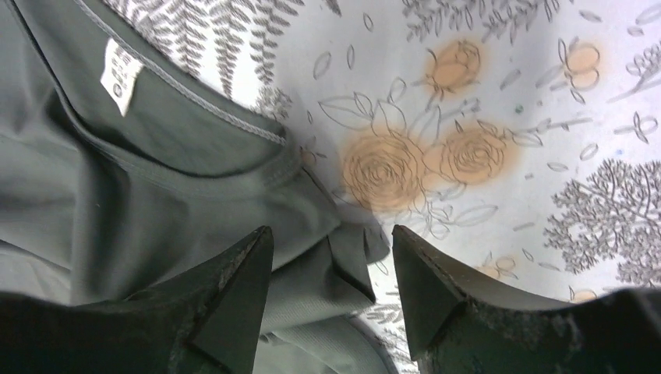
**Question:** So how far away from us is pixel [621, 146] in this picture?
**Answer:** 132 mm

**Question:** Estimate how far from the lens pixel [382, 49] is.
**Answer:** 138 mm

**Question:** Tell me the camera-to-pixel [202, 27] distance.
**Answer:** 153 mm

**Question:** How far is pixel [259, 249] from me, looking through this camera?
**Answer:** 122 mm

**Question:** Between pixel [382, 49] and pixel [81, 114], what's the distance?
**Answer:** 165 mm

